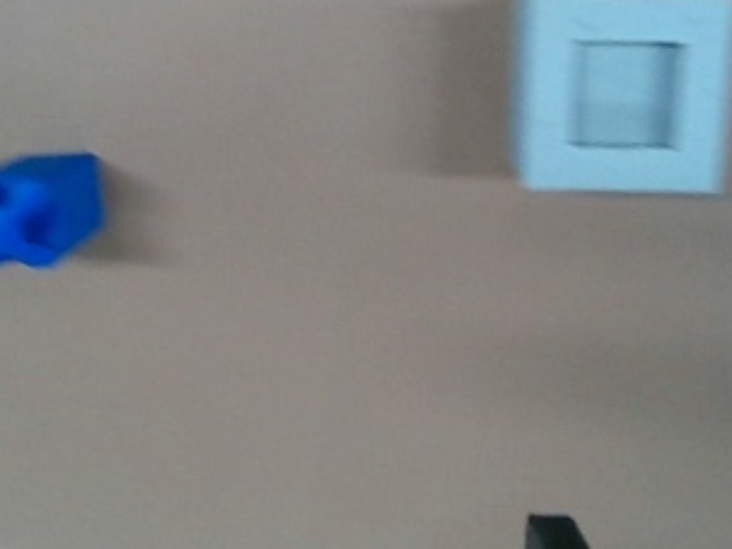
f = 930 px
<question>For this image, determine the depth of the surface at 730,363. Give it in metres.</question>
<answer>0.555</answer>
<question>What depth would a depth sensor at the camera report for the surface at 479,83 in metres?</question>
<answer>0.511</answer>
<question>Give me the range from the camera to the surface at 450,383. Give it in metres.</question>
<answer>0.566</answer>
<question>Depth to the surface at 49,13, please. Give it in metres.</question>
<answer>0.507</answer>
<question>How far does the surface at 465,238 lie from the point of view of this shot in metres?</question>
<answer>0.538</answer>
<question>Tell me the distance between the surface at 465,238 and the surface at 20,39. Give it in metres.</question>
<answer>0.278</answer>
<question>What is the Euclidean distance between the surface at 49,13 and the surface at 479,83 in metres?</question>
<answer>0.245</answer>
<question>How far is the surface at 93,61 from where the picture was taken in metres?</question>
<answer>0.515</answer>
